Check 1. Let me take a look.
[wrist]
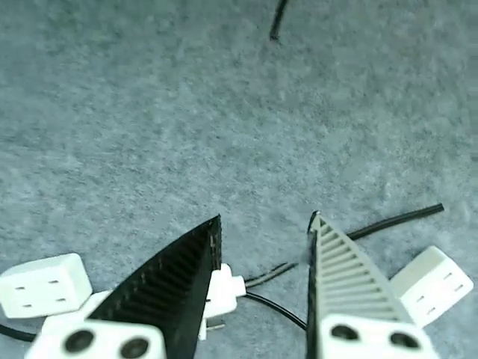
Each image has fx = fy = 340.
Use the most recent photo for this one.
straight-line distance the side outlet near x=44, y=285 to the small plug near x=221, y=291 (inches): 4
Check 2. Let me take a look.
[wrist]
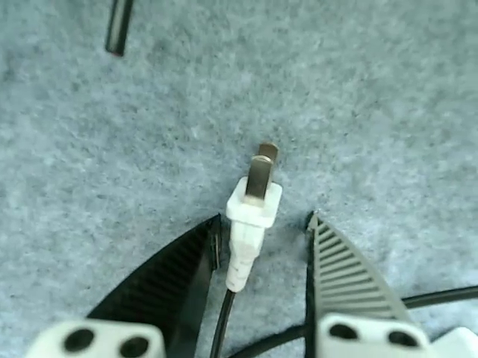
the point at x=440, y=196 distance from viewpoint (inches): 5
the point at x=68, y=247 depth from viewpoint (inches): 5
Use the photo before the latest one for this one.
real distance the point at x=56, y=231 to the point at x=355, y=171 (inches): 7
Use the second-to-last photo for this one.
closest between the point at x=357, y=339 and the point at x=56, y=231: point at x=357, y=339
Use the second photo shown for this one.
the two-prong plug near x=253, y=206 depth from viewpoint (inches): 4
